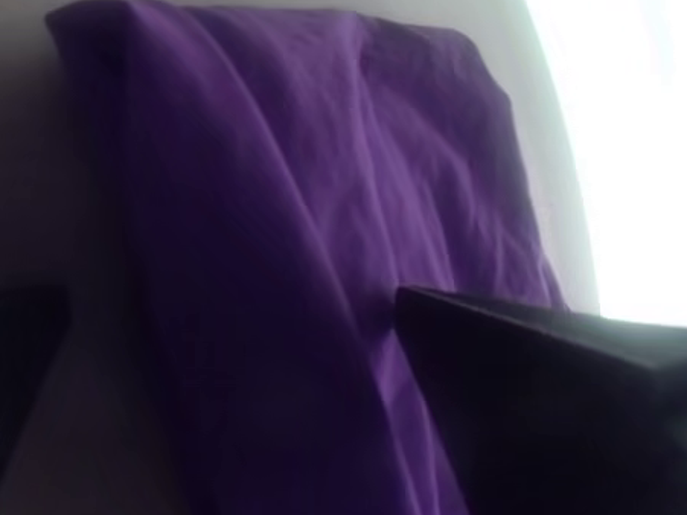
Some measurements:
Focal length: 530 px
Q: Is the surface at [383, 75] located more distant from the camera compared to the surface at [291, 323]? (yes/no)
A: yes
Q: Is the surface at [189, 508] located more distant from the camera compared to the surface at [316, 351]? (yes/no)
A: yes
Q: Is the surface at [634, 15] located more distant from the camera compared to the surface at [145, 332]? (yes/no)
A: yes
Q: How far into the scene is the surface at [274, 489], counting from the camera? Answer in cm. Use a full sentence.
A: The depth of the surface at [274, 489] is 9.9 cm.
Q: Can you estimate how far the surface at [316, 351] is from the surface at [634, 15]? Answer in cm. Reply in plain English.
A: Straight-line distance, the surface at [634, 15] to the surface at [316, 351]: 58.9 cm.
